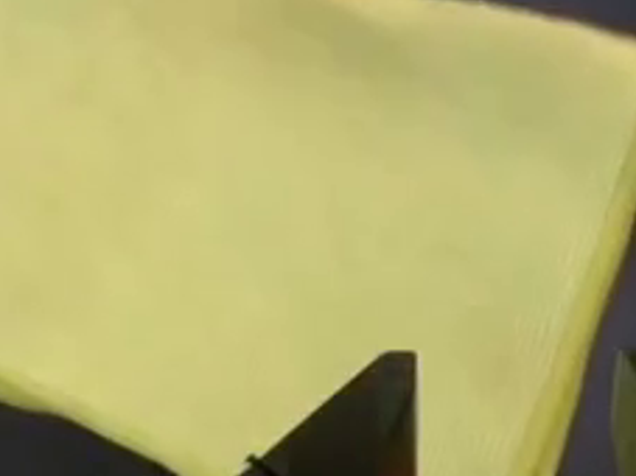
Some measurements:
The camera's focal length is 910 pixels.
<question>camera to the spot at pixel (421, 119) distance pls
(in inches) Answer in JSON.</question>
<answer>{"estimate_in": 9.2}</answer>
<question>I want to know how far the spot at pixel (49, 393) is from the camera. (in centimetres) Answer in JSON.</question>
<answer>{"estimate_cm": 22.9}</answer>
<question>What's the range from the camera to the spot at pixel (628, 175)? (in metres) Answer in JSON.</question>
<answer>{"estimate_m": 0.219}</answer>
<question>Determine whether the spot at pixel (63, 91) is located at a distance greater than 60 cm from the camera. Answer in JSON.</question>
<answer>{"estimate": false}</answer>
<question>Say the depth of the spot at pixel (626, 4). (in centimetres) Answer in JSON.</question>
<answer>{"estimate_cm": 24.4}</answer>
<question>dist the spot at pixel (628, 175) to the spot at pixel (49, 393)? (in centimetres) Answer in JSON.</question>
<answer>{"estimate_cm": 15.2}</answer>
